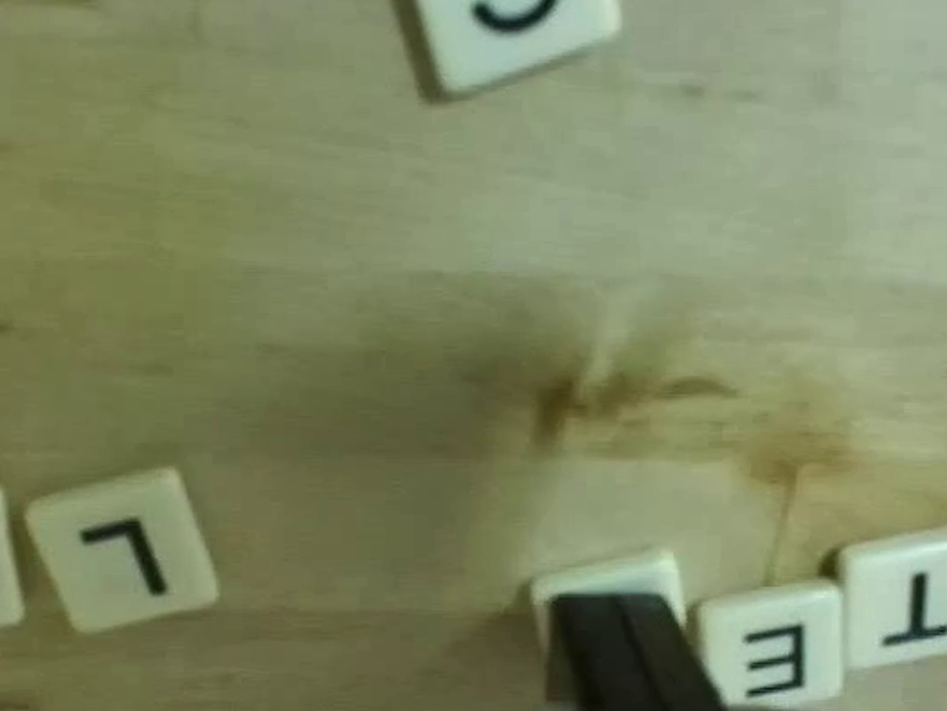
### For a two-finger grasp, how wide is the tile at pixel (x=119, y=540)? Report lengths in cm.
To fit around the tile at pixel (x=119, y=540), the fingers should spread 1.9 cm.

